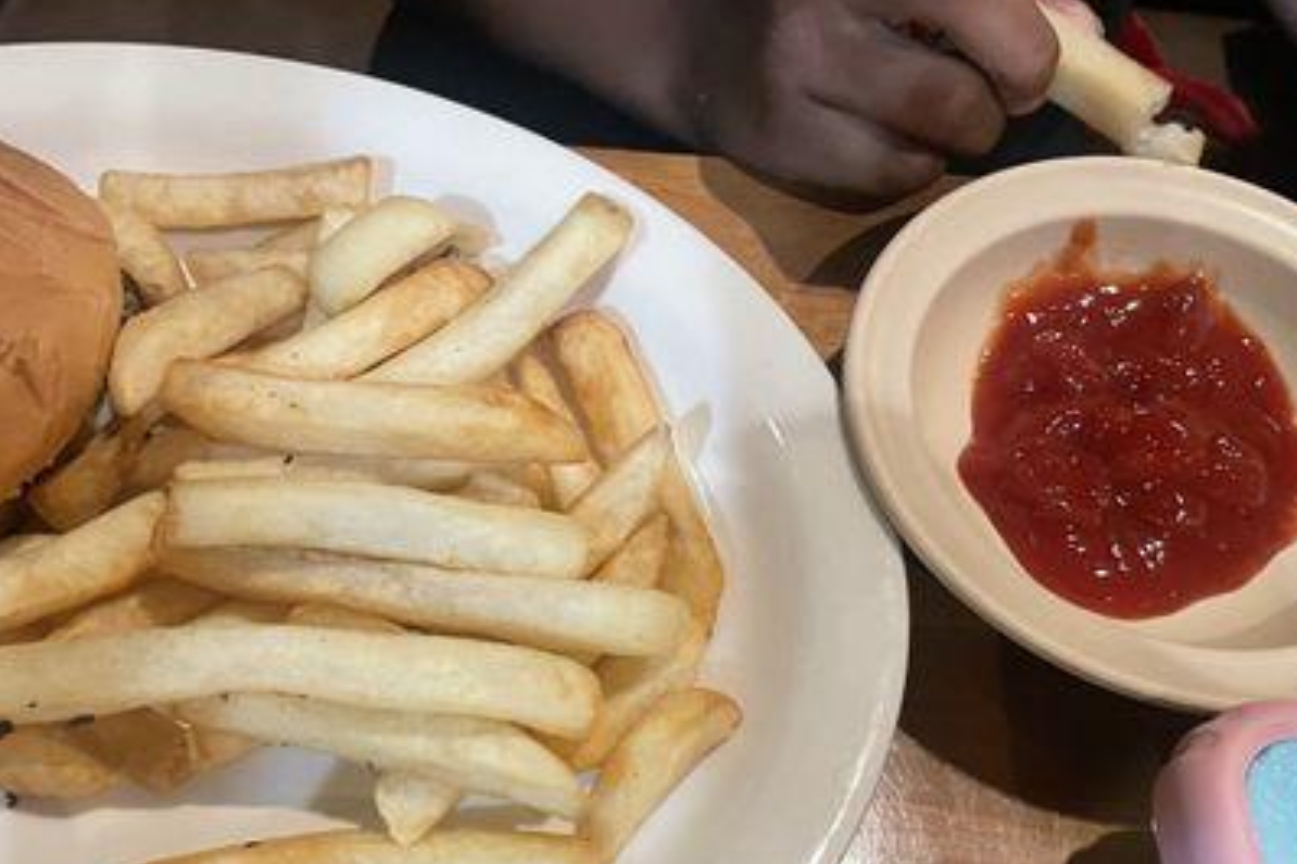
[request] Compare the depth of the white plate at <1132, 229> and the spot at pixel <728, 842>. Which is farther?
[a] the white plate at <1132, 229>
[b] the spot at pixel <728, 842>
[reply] a
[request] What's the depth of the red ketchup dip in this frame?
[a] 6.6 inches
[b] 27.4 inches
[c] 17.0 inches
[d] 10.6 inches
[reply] c
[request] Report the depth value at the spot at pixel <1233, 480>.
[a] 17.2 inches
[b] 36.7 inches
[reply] a
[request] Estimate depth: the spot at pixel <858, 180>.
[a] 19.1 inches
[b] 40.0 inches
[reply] a
